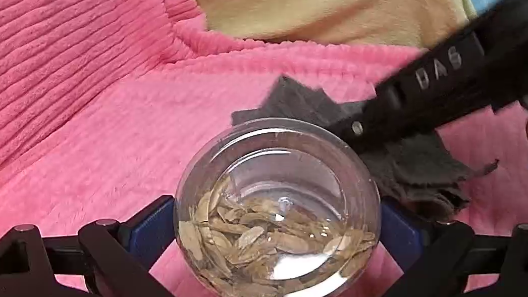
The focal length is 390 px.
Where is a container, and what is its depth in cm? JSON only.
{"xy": [282, 168], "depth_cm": 13.8}
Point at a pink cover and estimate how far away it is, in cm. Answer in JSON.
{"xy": [52, 78], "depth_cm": 45.3}
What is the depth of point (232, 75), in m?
0.545
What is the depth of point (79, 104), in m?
0.501
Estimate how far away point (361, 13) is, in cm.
56.6
